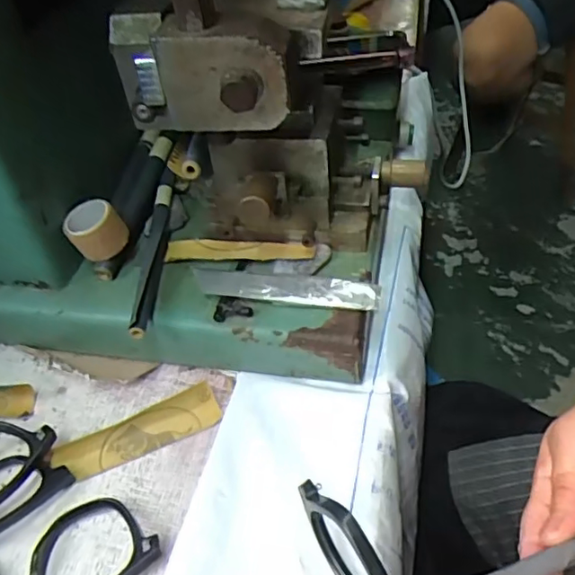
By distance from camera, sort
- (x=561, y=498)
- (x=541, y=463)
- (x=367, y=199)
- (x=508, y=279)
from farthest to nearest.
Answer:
(x=508, y=279) > (x=367, y=199) > (x=541, y=463) > (x=561, y=498)

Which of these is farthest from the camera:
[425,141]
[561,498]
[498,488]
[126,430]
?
[425,141]

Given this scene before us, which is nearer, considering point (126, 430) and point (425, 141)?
point (126, 430)

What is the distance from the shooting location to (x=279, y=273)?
35.6 centimetres

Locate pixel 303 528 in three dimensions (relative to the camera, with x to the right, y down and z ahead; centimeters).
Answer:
(0.8, 11.7, 28.1)

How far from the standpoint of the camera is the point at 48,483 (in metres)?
0.315

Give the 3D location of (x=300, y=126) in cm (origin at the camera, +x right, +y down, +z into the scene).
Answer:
(0.8, -9.4, 33.7)

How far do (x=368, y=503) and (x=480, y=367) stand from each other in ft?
3.307

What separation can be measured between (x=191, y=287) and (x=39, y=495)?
5.63 inches

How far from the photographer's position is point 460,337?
4.261 feet

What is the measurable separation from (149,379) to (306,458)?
119 mm

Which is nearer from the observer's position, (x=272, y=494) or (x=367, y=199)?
(x=272, y=494)

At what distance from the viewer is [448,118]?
2.066 meters

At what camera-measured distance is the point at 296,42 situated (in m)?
0.289

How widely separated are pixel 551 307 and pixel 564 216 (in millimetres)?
375

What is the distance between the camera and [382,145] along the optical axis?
0.469m

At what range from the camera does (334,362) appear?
0.336m

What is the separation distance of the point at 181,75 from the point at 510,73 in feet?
3.482

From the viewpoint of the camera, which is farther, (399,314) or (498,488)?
(498,488)

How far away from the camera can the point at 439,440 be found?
50.7 cm

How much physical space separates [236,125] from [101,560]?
23.0 centimetres

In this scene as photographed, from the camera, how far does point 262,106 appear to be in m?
0.284

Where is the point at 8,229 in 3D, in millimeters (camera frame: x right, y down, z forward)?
(-164, -34, 339)
